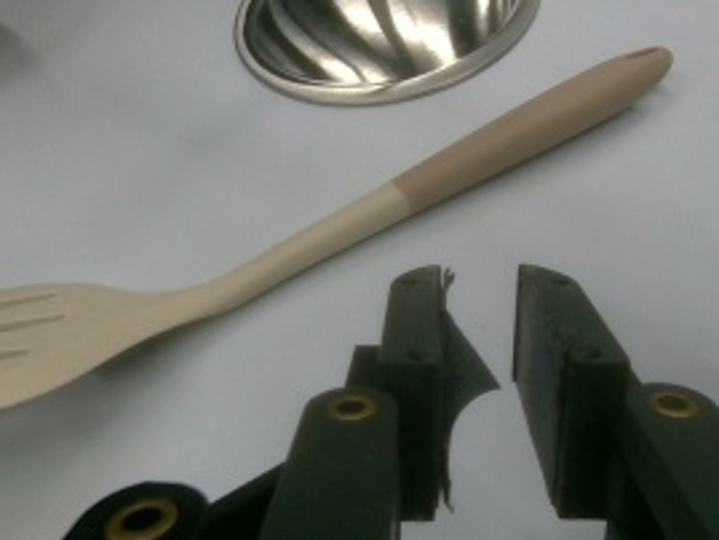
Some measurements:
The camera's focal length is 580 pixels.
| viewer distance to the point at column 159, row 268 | 22 centimeters. |
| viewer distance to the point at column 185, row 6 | 31 centimeters. |
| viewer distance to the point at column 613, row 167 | 20 centimeters. |
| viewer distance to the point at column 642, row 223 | 18 centimeters. |
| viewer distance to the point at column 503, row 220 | 20 centimeters. |
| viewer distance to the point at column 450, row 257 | 20 centimeters. |
